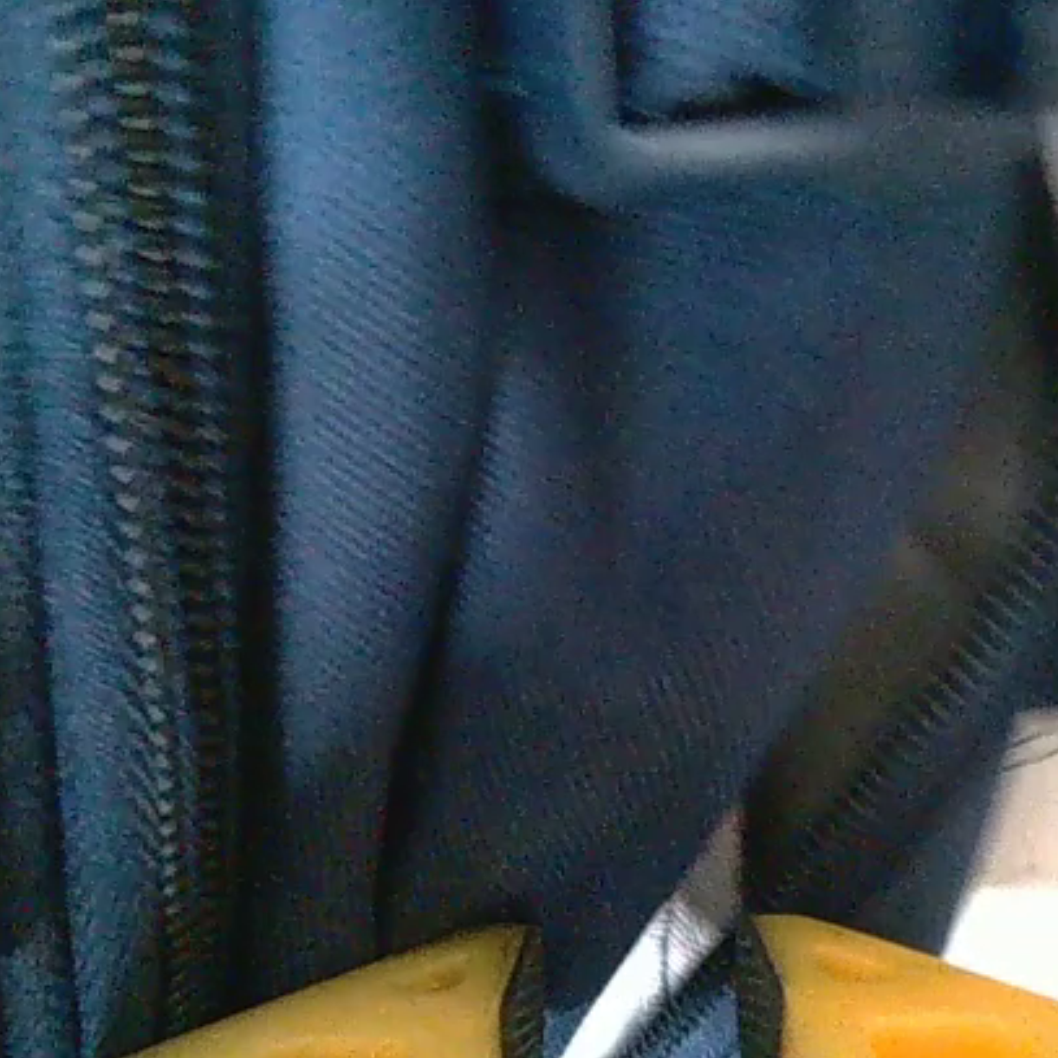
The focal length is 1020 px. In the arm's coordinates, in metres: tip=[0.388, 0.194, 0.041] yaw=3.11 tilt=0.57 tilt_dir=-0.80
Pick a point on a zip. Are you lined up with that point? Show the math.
Zip: at (178, 477)
Where the gripper would land: (636, 965)
Error right in the image ≈ -0.022 m
Error up in the image ≈ 0.045 m
Image right, in the arm's axes = (cos(yaw), sin(yaw)) = (cos(3.11), sin(3.11)) = (-1.000, 0.032)
Image up, in the arm's axes = (-sin(yaw), cos(yaw)) = (-0.032, -1.000)
Move = error right * image right + error up * image up = -0.022 * (-1.000, 0.032) + 0.045 * (-0.032, -1.000) = (0.021, -0.046) m
Target = tip + move = (0.388, 0.194) + (0.021, -0.046) = (0.409, 0.148) m
Length of the move = sqrt(0.021^2 + (-0.046)^2) = 0.051 m
Lined up (within 0.02 m)? 0.051 >= 0.02, so no
